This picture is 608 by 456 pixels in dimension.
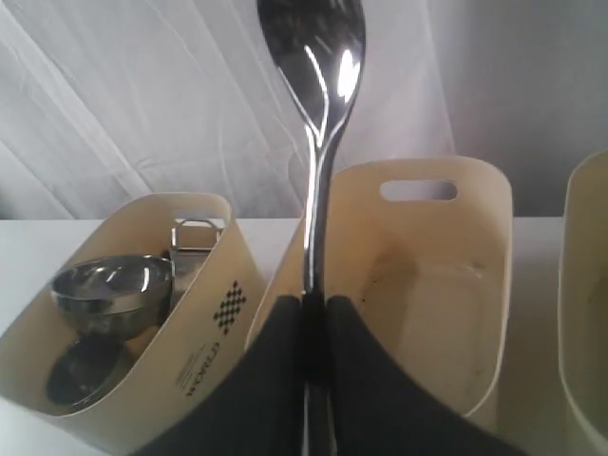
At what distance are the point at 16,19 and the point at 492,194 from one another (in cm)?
68.0

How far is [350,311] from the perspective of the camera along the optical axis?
4.23 inches

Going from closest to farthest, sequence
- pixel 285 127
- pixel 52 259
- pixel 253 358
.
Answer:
pixel 253 358, pixel 285 127, pixel 52 259

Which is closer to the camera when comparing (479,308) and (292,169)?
(479,308)

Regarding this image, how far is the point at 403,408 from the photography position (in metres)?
0.069

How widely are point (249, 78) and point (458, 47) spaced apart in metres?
0.261

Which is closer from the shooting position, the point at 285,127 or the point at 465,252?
the point at 465,252

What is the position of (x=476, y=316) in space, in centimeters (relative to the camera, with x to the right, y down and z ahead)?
(17.2, 10.9, 46.8)

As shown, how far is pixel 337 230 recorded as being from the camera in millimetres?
480

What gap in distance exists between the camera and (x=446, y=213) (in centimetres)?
47.5

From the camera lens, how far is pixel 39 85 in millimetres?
752

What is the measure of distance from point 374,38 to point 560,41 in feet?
0.602

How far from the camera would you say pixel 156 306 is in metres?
0.463

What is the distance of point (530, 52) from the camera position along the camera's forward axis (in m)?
0.479

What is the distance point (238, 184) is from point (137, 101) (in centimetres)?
19.7

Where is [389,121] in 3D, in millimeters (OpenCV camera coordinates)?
(108, -107, 587)

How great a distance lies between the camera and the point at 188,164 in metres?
0.767
